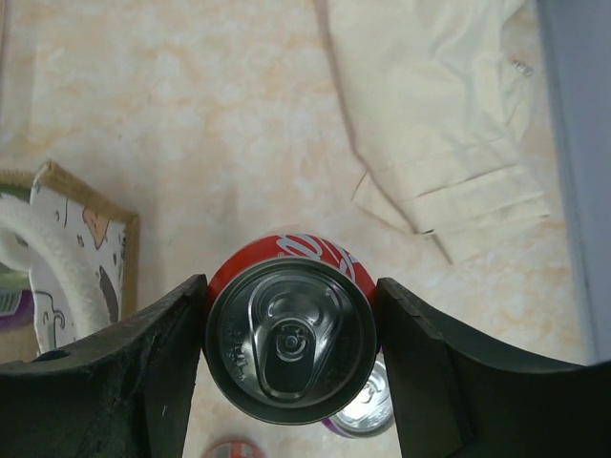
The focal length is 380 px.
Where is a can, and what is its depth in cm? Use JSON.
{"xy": [289, 345], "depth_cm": 11.5}
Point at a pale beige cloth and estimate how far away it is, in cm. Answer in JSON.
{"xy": [437, 102], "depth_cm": 35.3}
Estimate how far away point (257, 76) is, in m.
0.375
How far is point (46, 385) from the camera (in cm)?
5.0
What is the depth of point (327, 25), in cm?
37.7
